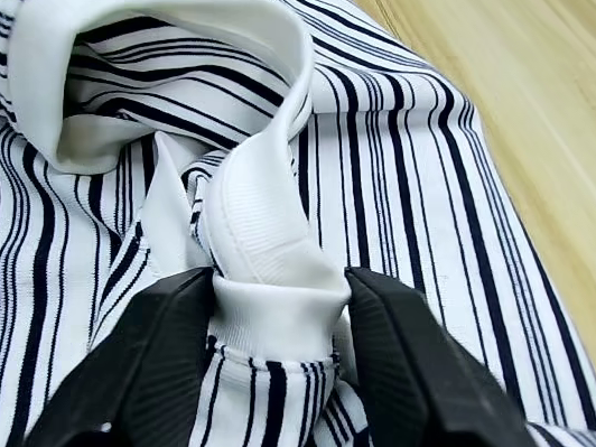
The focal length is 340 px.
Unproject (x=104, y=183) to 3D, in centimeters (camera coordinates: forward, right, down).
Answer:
(12.2, -7.0, -1.5)

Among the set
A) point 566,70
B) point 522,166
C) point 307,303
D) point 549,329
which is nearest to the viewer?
point 307,303

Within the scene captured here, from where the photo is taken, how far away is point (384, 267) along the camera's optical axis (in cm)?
11.9

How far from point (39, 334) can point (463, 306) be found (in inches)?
5.21

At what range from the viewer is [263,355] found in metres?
0.08

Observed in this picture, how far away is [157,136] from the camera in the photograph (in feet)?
0.40

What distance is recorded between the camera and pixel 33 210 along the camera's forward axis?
0.11m

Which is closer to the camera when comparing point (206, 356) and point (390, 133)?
point (206, 356)

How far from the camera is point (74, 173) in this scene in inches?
4.74

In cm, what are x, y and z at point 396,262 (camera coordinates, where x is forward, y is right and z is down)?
(12.1, 3.5, 1.4)

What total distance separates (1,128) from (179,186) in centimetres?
7.6

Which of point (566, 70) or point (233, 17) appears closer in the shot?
point (233, 17)

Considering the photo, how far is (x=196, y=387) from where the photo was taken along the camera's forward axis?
0.253 ft

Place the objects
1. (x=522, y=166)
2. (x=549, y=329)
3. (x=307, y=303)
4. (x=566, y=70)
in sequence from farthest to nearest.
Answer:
(x=566, y=70) > (x=522, y=166) > (x=549, y=329) > (x=307, y=303)

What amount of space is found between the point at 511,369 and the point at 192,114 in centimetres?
13.2

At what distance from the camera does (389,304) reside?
0.07 metres

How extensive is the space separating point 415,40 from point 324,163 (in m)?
0.12

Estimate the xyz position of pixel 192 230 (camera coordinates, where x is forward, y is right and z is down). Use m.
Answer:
(0.104, -0.033, 0.002)

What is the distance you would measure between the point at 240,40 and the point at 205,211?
5.8cm

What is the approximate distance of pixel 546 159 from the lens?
16.0 centimetres

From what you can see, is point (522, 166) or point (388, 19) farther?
point (388, 19)

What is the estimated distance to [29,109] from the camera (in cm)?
10.2

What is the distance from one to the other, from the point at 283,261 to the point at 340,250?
41mm
